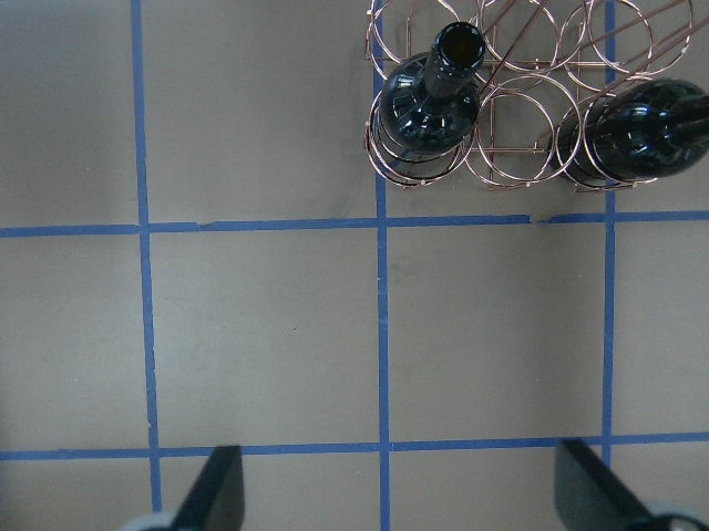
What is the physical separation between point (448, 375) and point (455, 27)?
1.202ft

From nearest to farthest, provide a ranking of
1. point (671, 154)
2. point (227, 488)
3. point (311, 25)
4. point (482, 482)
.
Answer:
1. point (227, 488)
2. point (671, 154)
3. point (311, 25)
4. point (482, 482)

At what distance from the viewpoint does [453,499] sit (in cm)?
55.0

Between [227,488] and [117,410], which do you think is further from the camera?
[117,410]

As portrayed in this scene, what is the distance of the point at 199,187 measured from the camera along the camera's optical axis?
0.524 metres

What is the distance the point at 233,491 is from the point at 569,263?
47.5 cm

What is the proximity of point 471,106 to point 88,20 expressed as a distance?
0.406 metres

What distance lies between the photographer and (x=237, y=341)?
53.6 centimetres

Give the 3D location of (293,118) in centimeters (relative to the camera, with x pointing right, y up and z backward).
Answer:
(-6.9, 14.6, -52.0)

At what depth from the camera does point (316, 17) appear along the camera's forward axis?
1.685ft

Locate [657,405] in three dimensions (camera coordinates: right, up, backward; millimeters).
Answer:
(316, -153, -545)

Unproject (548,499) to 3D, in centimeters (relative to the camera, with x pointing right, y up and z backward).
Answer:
(20.3, -25.7, -55.1)

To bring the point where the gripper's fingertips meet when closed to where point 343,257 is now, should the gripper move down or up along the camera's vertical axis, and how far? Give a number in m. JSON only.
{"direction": "up", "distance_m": 0.065}

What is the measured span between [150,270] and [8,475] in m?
0.272

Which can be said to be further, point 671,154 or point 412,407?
point 412,407

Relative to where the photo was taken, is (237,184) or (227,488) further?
(237,184)

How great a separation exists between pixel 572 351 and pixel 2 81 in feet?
2.127

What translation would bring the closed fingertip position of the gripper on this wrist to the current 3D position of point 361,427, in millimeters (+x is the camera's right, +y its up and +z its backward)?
(-10, -116, -384)

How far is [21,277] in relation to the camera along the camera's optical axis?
0.528 metres

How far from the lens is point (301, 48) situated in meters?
0.515

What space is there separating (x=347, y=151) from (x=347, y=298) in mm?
152

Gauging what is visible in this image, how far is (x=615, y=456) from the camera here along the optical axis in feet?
1.799

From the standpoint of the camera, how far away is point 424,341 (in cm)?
53.8

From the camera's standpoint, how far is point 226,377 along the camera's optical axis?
0.538 meters

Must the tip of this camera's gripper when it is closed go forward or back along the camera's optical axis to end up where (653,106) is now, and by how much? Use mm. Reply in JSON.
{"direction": "forward", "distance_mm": 197}

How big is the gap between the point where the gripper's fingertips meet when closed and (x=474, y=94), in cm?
27.5

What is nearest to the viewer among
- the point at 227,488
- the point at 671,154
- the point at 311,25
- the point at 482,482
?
the point at 227,488
